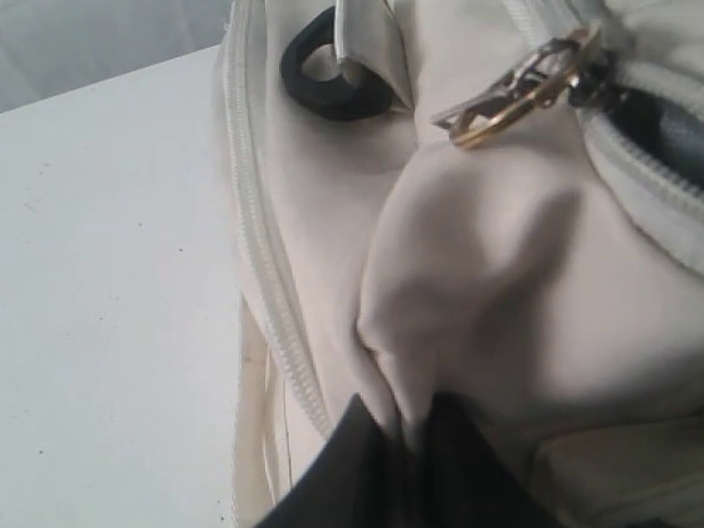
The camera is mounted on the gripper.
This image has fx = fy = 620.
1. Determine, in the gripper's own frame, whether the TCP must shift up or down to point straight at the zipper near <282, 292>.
up
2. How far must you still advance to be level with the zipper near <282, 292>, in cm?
1.9
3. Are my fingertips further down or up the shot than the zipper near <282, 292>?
down
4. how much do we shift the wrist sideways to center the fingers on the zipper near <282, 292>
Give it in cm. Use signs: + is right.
-2.6
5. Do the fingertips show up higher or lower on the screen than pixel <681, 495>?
higher
